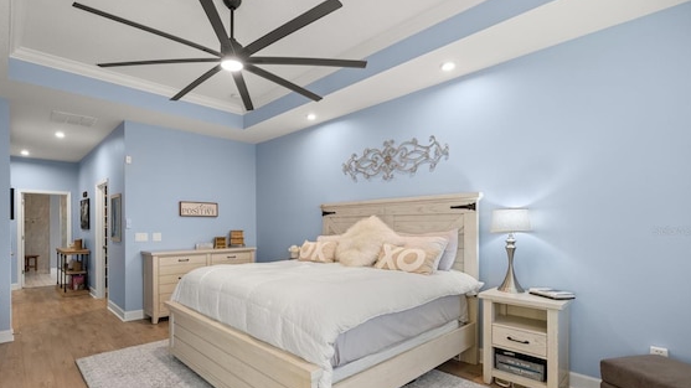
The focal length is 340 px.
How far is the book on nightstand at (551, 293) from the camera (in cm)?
252.0
